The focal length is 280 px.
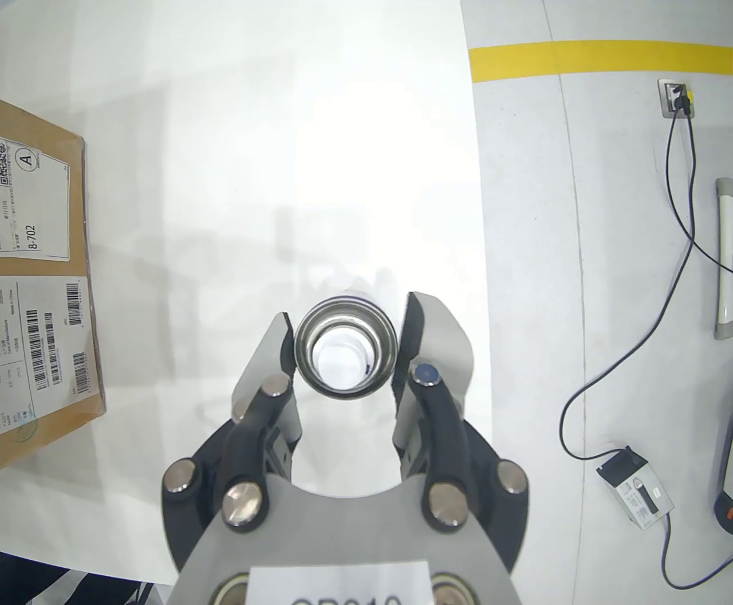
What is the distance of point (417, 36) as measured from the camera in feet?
0.58

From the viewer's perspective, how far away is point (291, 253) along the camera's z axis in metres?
0.20

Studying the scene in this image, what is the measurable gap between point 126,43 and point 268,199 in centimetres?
17.6

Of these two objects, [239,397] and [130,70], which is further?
[130,70]

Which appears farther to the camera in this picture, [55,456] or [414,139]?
[55,456]

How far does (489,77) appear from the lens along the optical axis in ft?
2.41

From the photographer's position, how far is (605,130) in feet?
2.37

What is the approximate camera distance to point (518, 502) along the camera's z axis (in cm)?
6.2

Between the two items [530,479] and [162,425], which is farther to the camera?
[530,479]

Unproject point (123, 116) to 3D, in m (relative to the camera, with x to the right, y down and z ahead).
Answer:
(-0.179, -0.151, 0.200)

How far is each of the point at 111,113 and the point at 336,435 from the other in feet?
1.02

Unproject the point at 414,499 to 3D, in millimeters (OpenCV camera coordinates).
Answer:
(13, 42, 61)

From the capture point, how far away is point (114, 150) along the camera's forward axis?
203 millimetres

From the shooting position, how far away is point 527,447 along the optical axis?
0.84 meters

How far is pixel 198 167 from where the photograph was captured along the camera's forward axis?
20.1 cm

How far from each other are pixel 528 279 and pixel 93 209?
894 mm

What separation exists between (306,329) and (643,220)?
1117 mm

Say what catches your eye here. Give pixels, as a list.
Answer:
- cup [319,343]
